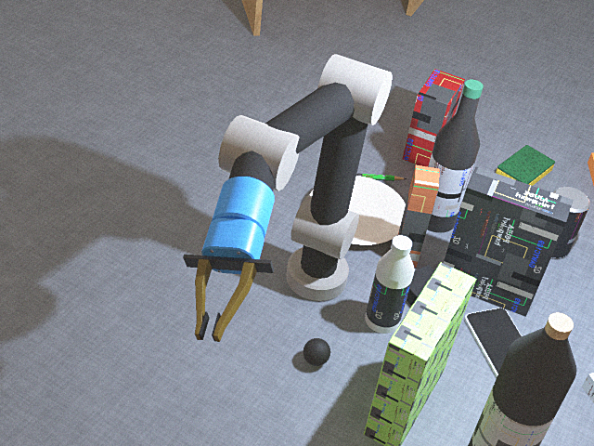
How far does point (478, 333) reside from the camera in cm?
144.9

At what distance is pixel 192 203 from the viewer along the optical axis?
5.296 ft

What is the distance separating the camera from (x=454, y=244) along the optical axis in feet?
4.795

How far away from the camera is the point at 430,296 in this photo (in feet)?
3.977

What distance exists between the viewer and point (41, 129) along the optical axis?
1723 millimetres

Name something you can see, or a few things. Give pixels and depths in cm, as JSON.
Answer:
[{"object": "box", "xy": [419, 208], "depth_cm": 146.0}, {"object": "bottle", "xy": [528, 387], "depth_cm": 110.3}]

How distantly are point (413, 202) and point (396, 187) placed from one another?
25.6 cm

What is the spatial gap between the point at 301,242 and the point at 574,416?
0.499m

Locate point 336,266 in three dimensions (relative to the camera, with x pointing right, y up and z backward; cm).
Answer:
(6.6, -7.2, -147.4)

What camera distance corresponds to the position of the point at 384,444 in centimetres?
128.3

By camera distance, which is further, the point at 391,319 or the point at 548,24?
the point at 548,24

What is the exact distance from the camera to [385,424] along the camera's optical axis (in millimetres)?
1254

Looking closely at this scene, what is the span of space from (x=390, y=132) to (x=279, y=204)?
13.12 inches

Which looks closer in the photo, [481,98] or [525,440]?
[525,440]

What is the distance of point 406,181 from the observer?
1.721 meters

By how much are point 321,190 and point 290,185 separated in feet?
1.080

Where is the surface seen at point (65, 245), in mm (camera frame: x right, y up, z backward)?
(-394, -39, -1508)
